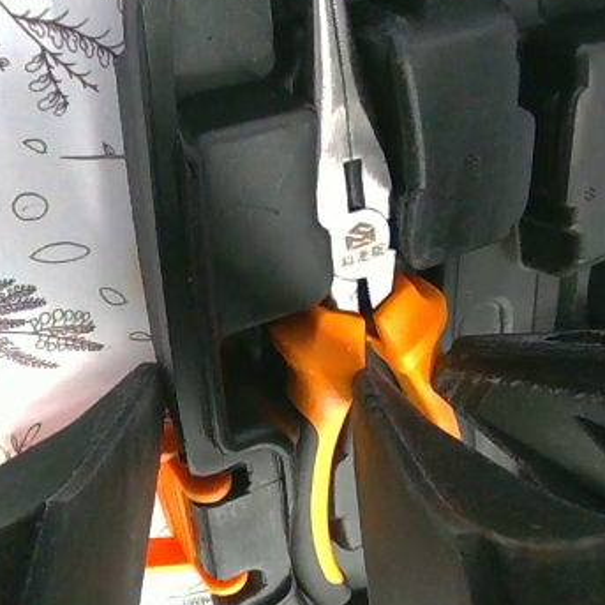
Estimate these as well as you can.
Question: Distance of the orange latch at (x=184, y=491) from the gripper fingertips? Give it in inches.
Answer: About 1.1 inches.

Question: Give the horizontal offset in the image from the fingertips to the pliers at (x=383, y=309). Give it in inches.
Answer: Right by 1.1 inches.

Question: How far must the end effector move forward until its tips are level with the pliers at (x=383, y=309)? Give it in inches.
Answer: About 0.5 inches.

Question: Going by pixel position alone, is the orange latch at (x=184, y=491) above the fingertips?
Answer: No.

